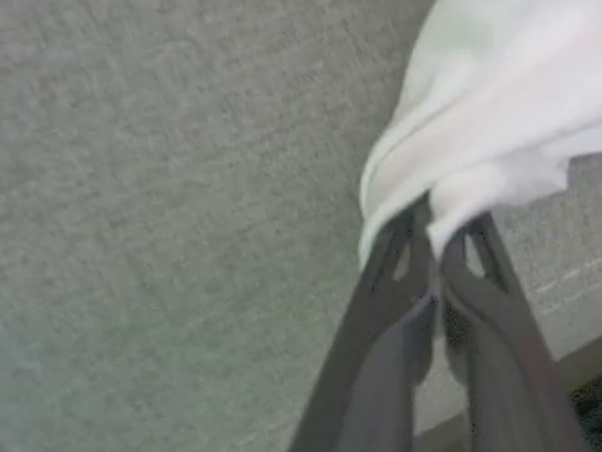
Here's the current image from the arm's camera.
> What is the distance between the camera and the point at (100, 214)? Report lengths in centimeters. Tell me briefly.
The point at (100, 214) is at a depth of 11.9cm.
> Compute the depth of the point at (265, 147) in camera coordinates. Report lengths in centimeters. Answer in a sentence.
Judging by eye, the point at (265, 147) is 11.8cm from the camera.
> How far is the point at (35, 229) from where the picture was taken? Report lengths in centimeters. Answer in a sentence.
The distance from the camera to the point at (35, 229) is 11.9cm.
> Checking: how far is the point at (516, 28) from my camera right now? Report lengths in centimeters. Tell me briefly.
The point at (516, 28) is at a depth of 10.5cm.
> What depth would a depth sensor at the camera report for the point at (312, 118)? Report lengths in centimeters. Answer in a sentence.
Seen from the camera, the point at (312, 118) lies at a depth of 11.8cm.
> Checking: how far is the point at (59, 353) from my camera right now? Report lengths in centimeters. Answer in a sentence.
From where the picture was taken, the point at (59, 353) is about 12.5cm away.
